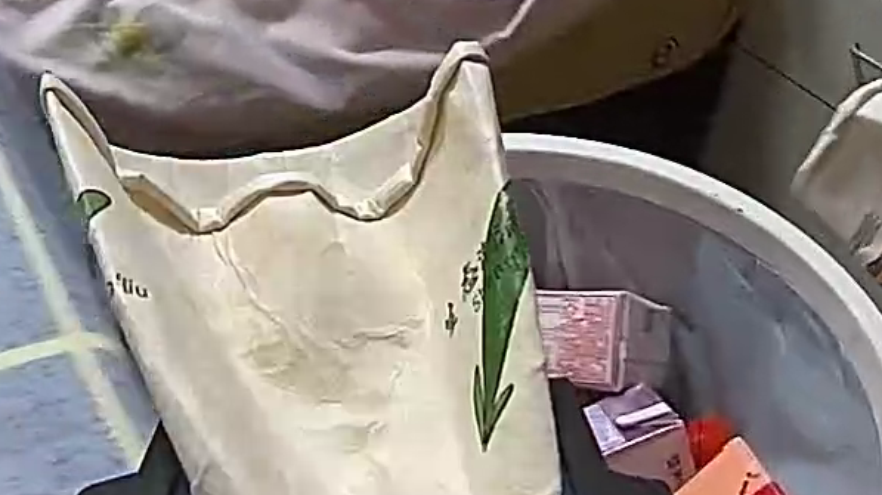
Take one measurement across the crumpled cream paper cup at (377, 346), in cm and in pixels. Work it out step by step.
Physical size ≈ 4.7 cm
Edge pixels: (151, 393), (537, 313)
Apparent size = √((537 - 151)² + (393 - 313)²) = 394 px
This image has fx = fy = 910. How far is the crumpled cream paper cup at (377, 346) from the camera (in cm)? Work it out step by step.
Distance from the camera = focal length · physical size / apparent size = 910 · 4.7 / 394 = 10.9 cm
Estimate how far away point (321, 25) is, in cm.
65.4
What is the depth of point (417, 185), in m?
0.133
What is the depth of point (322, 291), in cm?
12.0
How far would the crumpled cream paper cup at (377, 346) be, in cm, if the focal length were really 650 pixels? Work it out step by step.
Distance from the camera = focal length · physical size / apparent size = 650 · 4.7 / 394 = 7.8 cm
